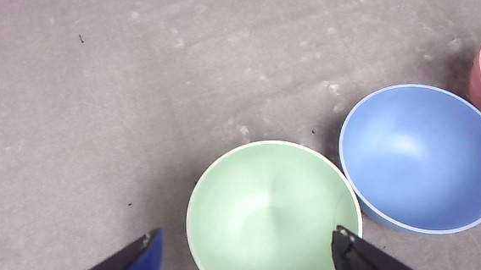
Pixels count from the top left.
Work out how far the green bowl at [269, 203] is from the camera's viewpoint.
A: 0.406 metres
B: 0.746 metres
C: 0.222 metres
A
Distance, please: fingertips to the blue bowl at [423, 157].
A: 0.344 metres
B: 0.715 metres
C: 1.486 metres
A
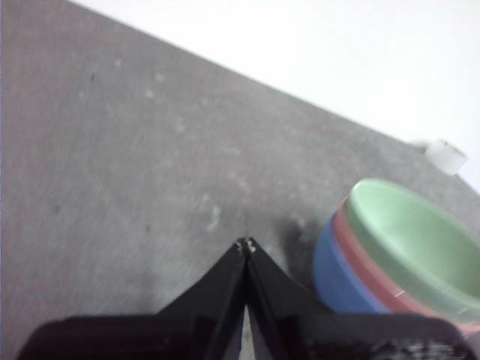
Work out how far the green bowl at [422, 249] is from the camera's viewpoint.
A: 0.179 metres
B: 0.362 metres
B
Distance, please: fingertips to the red bowl at [379, 283].
A: 0.162 metres
B: 0.328 metres
A
